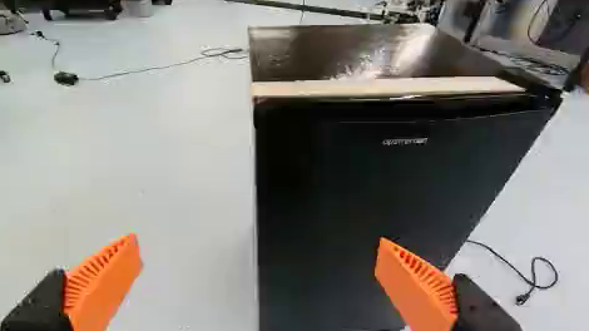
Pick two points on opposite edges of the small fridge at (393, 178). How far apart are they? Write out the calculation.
Actual span ≈ 45.5 cm
Edges: (254, 183), (511, 175)
Span in the image = √((511 - 254)² + (183 - 175)²) = 257 px
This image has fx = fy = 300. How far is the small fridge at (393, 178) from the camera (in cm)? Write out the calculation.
Distance = focal length × actual span / span in the image = 300 × 45.5 / 257 = 53.1 cm
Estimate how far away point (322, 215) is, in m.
0.563
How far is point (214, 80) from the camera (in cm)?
237.5
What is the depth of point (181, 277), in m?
1.066
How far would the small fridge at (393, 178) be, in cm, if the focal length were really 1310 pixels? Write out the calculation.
Distance = focal length × actual span / span in the image = 1310 × 45.5 / 257 = 231.9 cm
